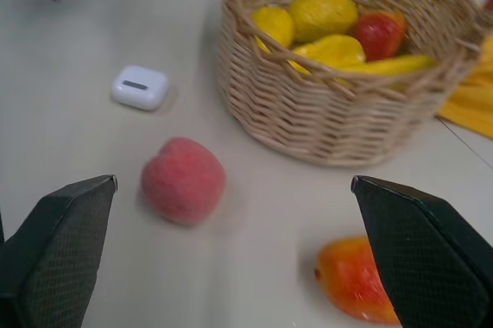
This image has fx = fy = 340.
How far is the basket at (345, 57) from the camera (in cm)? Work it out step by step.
Actual size ≈ 17.9 cm
Edge pixels: (219, 57), (476, 57)
Apparent size = 476 - 219 = 257 px
Distance = focal length * actual size / apparent size = 340 * 17.9 / 257 = 23.7 cm
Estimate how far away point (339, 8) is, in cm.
33.6
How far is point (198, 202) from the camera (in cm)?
22.8
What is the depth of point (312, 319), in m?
0.22
